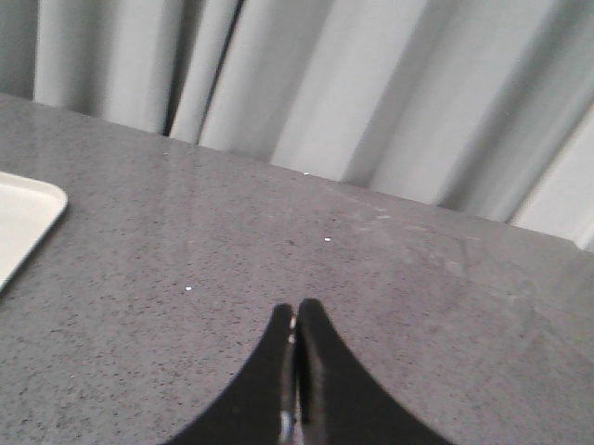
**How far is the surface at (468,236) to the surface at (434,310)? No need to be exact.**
21 cm.

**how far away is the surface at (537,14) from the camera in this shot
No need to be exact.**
59 cm.

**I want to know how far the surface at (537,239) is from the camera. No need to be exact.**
76 cm.

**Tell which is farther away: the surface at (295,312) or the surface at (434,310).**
The surface at (434,310).

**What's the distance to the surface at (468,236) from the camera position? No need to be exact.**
70 cm.

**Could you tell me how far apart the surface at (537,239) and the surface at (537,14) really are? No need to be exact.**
35 cm.

